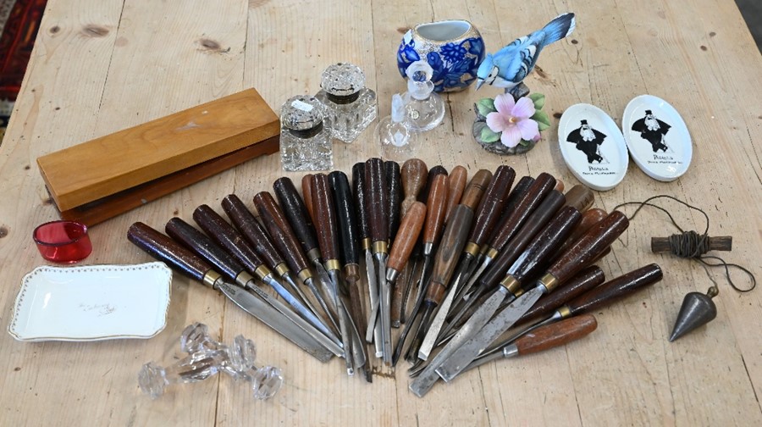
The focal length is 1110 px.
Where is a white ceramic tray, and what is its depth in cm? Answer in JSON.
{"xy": [92, 303], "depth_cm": 118.6}
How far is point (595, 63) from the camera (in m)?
1.49
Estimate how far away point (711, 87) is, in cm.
146.8
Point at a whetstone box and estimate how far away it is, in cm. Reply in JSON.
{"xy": [157, 157], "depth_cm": 126.3}
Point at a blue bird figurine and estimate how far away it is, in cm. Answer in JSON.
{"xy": [521, 56], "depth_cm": 128.4}
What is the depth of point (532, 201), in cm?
124.3
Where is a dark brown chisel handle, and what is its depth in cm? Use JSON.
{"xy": [615, 289], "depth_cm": 119.1}
